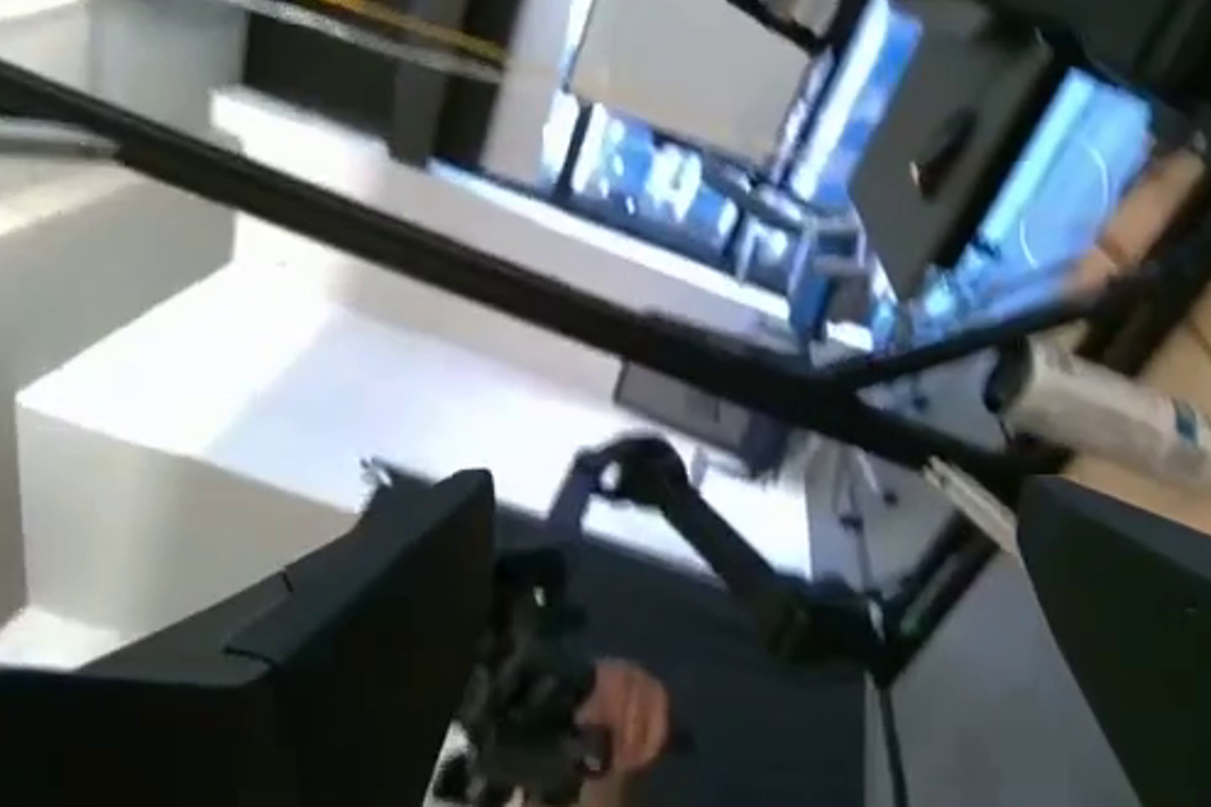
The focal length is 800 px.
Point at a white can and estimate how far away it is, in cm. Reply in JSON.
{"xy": [1060, 399], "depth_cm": 50.1}
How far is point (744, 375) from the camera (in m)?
0.668
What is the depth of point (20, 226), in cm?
248.9
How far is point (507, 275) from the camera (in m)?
0.632
